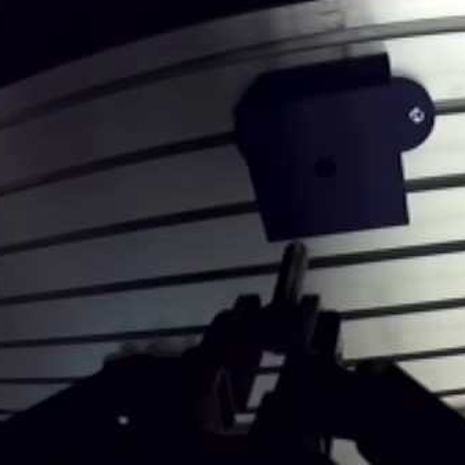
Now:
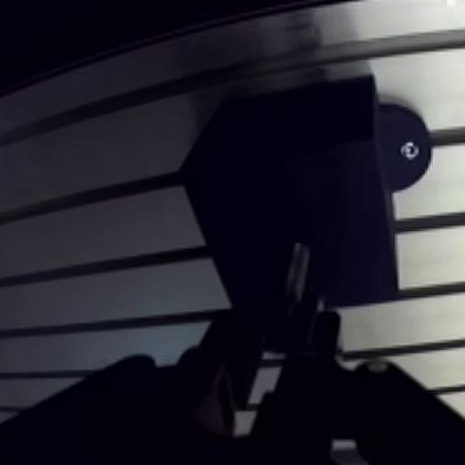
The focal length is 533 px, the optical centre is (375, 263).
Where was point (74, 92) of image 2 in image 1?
[130, 61]
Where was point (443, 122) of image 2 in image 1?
[444, 94]
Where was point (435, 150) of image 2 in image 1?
[437, 117]
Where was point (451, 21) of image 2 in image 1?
[451, 9]
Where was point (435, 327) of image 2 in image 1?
[434, 286]
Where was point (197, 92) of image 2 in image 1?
[239, 63]
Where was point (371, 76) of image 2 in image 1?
[386, 54]
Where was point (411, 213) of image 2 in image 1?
[417, 174]
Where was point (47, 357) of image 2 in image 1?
[73, 320]
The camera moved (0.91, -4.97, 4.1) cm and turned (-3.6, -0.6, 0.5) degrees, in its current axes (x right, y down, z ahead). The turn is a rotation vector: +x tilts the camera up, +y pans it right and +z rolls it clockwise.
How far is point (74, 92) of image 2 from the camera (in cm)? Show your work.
Match in image 1: (130, 61)
Lens distortion: too large to triangulate
Depth ≈ 23.1 cm
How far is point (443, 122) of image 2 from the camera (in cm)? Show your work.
Match in image 1: (444, 94)
Lens distortion: too large to triangulate
Depth ≈ 24.9 cm
